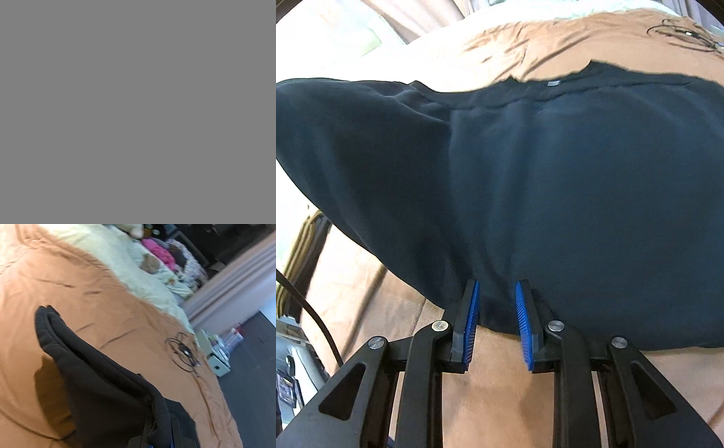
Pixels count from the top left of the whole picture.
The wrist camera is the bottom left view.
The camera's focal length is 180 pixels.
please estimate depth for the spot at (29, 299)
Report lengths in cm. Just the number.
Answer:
43.9
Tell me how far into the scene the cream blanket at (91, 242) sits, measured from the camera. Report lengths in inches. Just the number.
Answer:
30.3
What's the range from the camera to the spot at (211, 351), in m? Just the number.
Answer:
1.584
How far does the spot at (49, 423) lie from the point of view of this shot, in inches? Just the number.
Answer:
10.1
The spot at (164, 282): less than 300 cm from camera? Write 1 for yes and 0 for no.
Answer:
1
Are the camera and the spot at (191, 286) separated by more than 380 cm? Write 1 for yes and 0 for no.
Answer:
0
